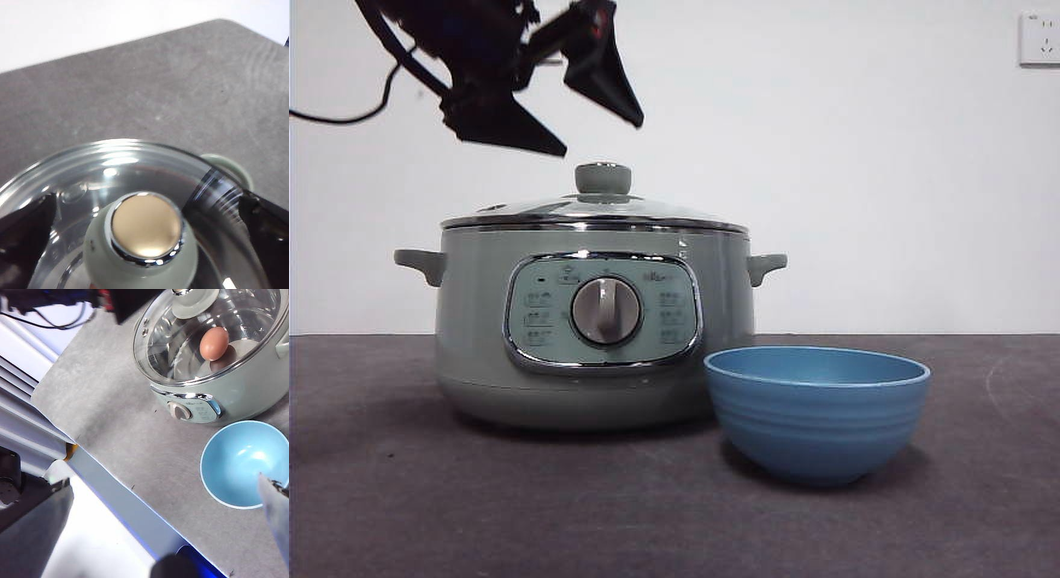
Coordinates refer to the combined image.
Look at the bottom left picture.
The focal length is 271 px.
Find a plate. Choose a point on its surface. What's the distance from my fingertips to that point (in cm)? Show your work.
Where the fingertips would meet: pixel (168, 485), depth ≈ 13.4 cm
Plate: pixel (247, 463), depth ≈ 39.5 cm
Ahead = object depth - fingertip depth = 39.5 - 13.4 = 26.1 cm
Right of the fingertips ≈ 11.5 cm
Down from the fingertips ≈ 1.9 cm
Straight-line distance = sqrt(ahead^2 + right^2 + down^2) = sqrt(26.1^2 + 11.5^2 + 1.9^2) = 28.6 cm
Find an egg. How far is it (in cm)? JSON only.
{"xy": [215, 343], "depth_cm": 42.7}
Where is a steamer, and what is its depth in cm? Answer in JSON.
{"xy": [236, 373], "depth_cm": 32.8}
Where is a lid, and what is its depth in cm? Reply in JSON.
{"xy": [212, 331], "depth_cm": 43.3}
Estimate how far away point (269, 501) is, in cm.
12.2
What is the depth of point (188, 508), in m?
0.421
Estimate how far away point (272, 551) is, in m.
0.340
